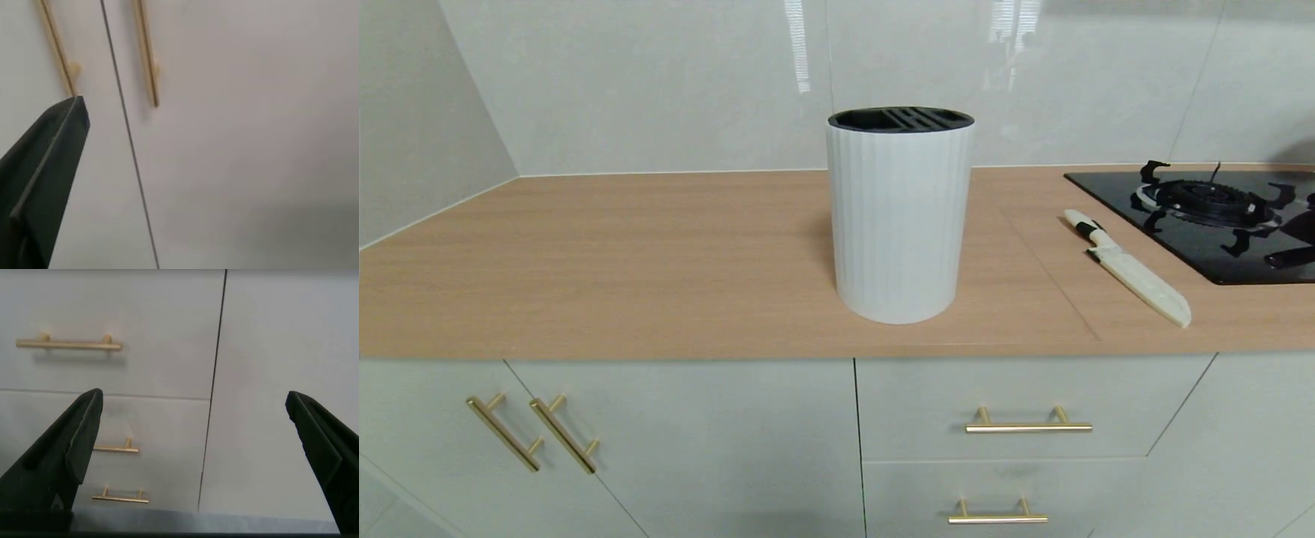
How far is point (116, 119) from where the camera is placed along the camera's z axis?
0.449 metres

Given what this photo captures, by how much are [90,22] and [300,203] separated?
1.171ft

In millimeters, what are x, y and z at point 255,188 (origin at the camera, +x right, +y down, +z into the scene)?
(99, 70, 518)

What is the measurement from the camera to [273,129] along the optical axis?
43.6 centimetres

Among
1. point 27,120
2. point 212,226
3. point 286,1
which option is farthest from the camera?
point 212,226

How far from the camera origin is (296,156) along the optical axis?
0.465 metres

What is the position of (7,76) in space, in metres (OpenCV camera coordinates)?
(-0.176, -0.060, 0.419)

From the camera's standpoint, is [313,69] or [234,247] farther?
[234,247]

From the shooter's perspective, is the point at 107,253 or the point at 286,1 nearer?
the point at 286,1

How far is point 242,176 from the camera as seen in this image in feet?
1.644

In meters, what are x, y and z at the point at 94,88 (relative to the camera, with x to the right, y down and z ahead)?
(-0.087, -0.049, 0.417)

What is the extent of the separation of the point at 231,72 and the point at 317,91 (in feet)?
0.294

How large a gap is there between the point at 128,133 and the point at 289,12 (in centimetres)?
22.6

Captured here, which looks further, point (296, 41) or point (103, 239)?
point (103, 239)

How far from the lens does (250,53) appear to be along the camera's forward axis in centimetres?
36.6

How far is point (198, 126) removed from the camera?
17.54 inches

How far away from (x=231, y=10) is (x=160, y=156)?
0.213m

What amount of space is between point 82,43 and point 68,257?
0.463 meters

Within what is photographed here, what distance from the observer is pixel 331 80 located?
379 mm

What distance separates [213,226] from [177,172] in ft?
0.443

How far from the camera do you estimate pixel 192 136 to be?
0.457 meters

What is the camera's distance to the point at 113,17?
352 mm

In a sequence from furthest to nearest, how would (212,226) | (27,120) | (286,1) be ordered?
(212,226) > (27,120) > (286,1)
